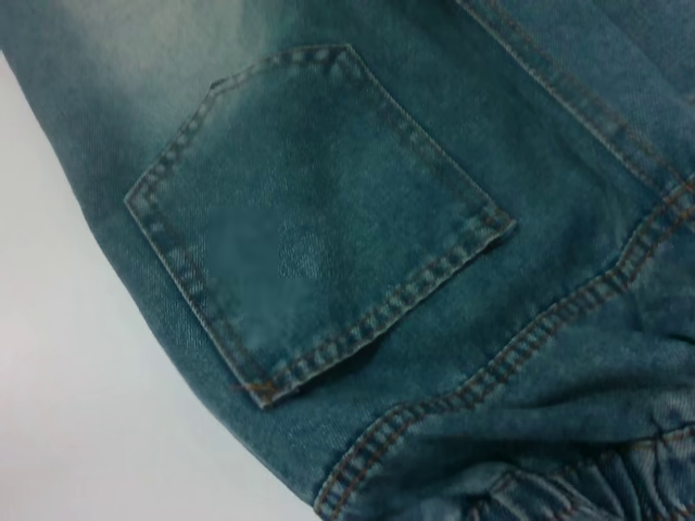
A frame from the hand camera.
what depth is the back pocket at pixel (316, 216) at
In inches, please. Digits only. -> 10.2
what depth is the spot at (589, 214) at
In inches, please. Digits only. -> 9.4
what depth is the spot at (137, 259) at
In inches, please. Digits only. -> 10.6
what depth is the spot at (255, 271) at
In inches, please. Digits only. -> 10.0
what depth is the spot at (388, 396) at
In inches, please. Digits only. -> 9.1
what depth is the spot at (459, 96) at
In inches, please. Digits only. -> 10.4
